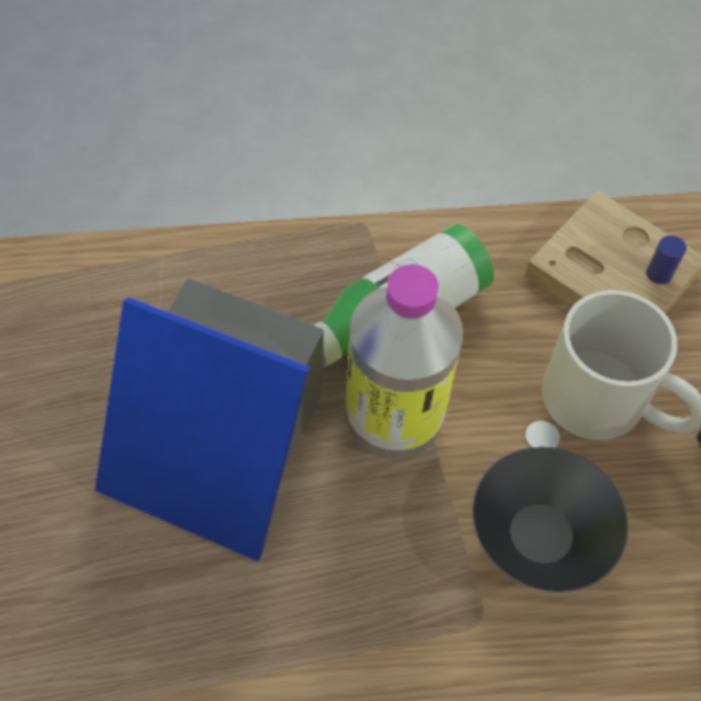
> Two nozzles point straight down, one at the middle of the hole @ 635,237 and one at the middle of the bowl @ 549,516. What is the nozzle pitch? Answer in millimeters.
249 mm.
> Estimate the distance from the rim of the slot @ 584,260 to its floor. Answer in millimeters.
6 mm.
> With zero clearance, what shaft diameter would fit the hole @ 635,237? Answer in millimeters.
20 mm.
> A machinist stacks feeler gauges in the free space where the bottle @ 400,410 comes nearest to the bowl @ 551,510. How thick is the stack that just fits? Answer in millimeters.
46 mm.
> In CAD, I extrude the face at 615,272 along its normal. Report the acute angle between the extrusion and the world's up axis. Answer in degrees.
0 deg.
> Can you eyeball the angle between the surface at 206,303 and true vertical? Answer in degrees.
90 deg.
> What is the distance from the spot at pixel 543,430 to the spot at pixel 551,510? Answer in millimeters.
61 mm.
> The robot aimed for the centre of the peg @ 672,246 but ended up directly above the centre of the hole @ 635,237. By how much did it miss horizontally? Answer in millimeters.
36 mm.
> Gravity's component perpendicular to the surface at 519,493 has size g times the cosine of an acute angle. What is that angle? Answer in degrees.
45 deg.
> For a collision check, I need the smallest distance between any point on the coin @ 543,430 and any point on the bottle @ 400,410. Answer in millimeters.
58 mm.
